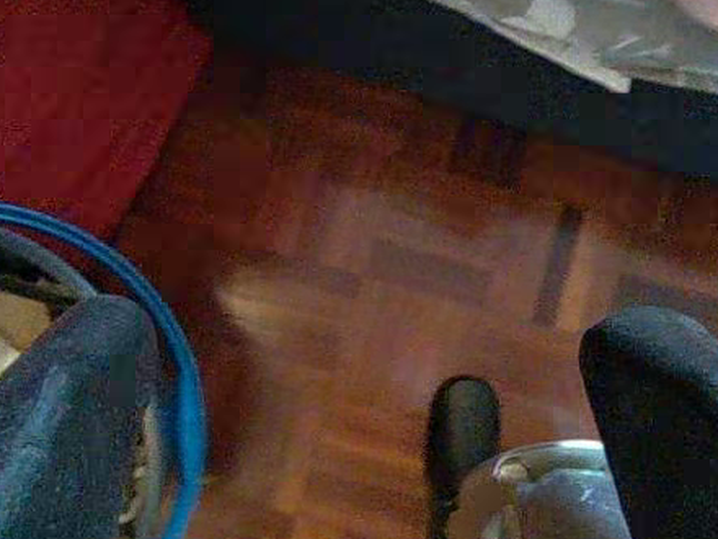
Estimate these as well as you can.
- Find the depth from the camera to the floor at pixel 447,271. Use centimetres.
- about 67.9 cm
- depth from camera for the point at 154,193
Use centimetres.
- about 67.9 cm
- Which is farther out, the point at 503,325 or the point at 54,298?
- the point at 503,325
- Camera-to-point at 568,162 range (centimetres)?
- about 70.2 cm
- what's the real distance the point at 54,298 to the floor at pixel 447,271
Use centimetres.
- about 38.7 cm
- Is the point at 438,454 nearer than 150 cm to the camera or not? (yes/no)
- yes
